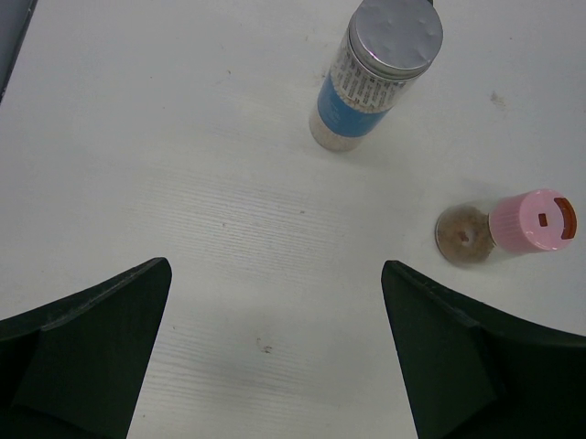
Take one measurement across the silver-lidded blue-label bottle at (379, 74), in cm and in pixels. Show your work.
Actual size ≈ 5.3 cm
Edges: (336, 56), (407, 86)
Size in pixels = √((407 - 336)² + (86 - 56)²) = 77 px
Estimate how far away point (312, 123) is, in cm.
34.4
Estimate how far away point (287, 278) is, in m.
0.332
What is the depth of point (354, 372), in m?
0.327
